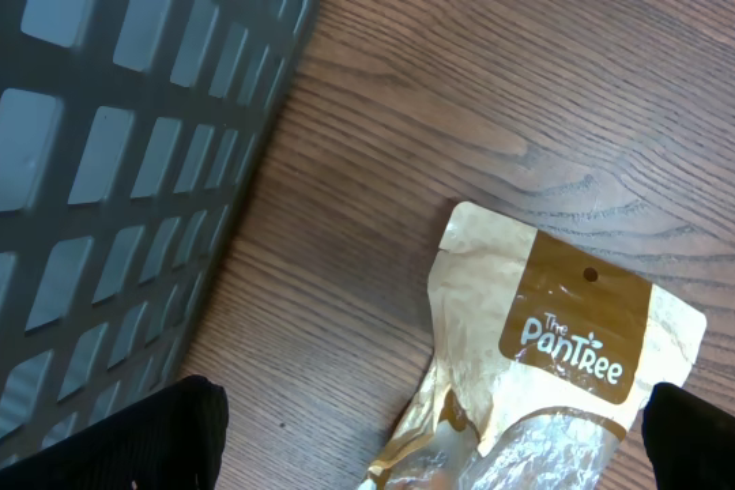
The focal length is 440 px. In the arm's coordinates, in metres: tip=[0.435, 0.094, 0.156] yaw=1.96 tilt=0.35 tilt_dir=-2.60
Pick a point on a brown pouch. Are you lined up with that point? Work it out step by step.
Brown pouch: pixel (565, 355)
Spot straight below the gripper: (442, 285)
Gap right in the picture ≈ 0.059 m
Gap up in the picture ≈ -0.031 m
Picture right, in the arm's axes = (cos(yaw), sin(yaw)) = (cos(1.96), sin(1.96)) = (-0.379, 0.925)
Picture up, in the arm's axes = (-sin(yaw), cos(yaw)) = (-0.925, -0.379)
Move = gap right × picture right + gap up × picture up = 0.059 × (-0.379, 0.925) + (-0.031) × (-0.925, -0.379) = (0.006, 0.066) m
Target = tip + move = (0.435, 0.094) + (0.006, 0.066) = (0.441, 0.160) m
Length of the move = √(0.006² + 0.066²) = 0.066 m
Lined up (within 0.02 m)? 0.066 ≥ 0.02, so no
